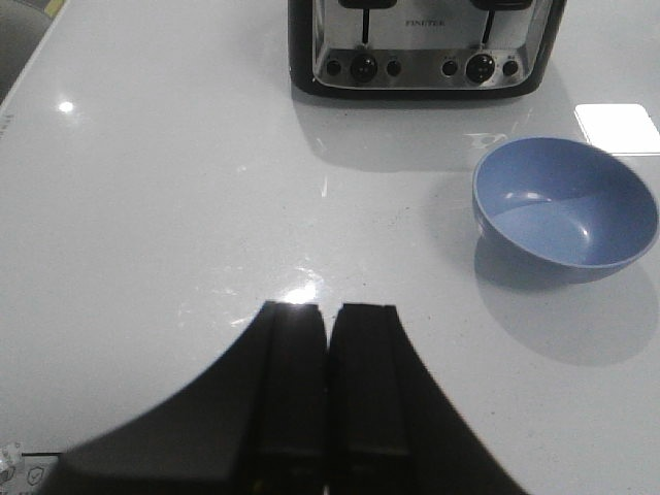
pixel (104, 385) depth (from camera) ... 13.7 in
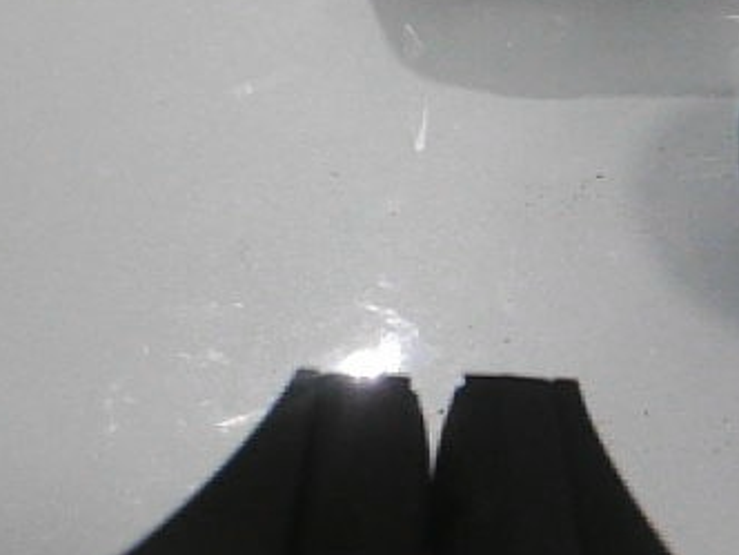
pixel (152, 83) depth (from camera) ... 19.2 in
